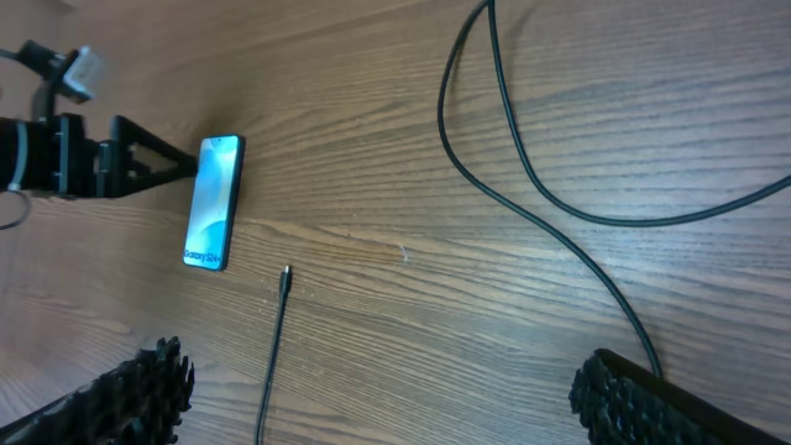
**Question:** How far do the fingertips need to slide left or right to match up with the phone? Measure in centimeters.
**Answer:** left by 21.2 centimeters

**Question:** What's the approach distance from the fingertips to the phone? Measure in centimeters.
**Answer:** roughly 34.5 centimeters

